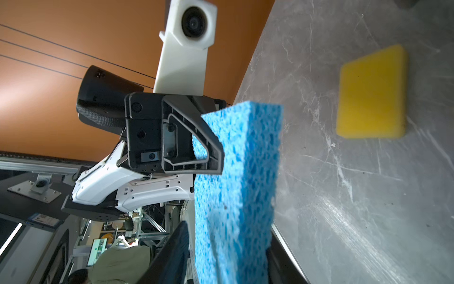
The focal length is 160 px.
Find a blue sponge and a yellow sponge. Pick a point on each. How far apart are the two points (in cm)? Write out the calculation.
Blue sponge: pixel (234, 208), depth ≈ 7.0 cm
Yellow sponge: pixel (372, 87), depth ≈ 21.9 cm
Offset across the image ≈ 22.4 cm
Depth offset = 21.9 - 7.0 = 14.9 cm
Distance = √(offset across the image² + depth offset²) = √(22.4² + 14.9²) = 26.9 cm
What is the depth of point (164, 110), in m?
0.135
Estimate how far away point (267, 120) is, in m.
0.062
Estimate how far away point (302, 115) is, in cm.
33.9
